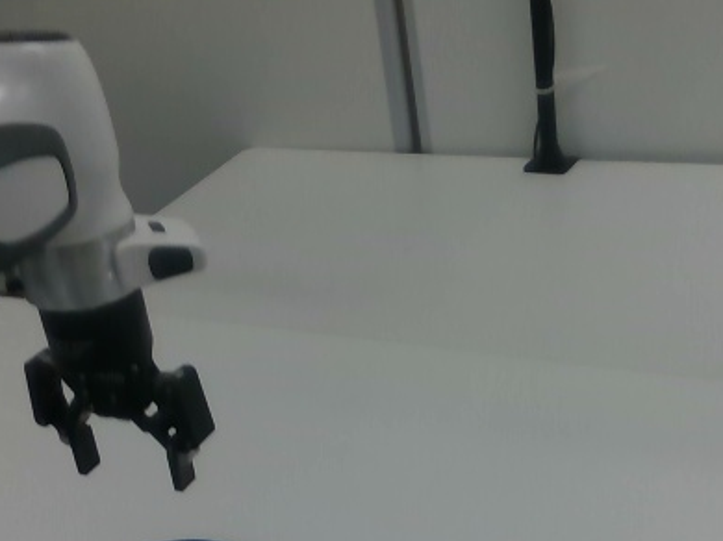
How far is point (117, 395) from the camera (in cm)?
84.0
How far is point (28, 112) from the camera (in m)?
0.703
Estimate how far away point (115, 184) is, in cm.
77.9
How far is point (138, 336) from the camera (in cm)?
82.5
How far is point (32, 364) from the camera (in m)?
0.870
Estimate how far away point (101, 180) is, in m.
0.760
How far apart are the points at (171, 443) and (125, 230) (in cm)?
16.7
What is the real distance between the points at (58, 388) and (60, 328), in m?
0.108
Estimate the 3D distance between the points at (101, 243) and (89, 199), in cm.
3.1
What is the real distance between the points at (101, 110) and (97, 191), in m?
0.054
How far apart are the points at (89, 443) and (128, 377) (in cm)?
10.7
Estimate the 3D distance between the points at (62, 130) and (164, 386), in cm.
19.8
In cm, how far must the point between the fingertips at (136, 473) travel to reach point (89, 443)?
4.8
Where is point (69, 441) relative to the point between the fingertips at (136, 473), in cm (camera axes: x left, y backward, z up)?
5.2, 0.5, 2.6
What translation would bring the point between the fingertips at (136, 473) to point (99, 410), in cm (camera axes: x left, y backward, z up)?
2.0, 3.7, 5.1
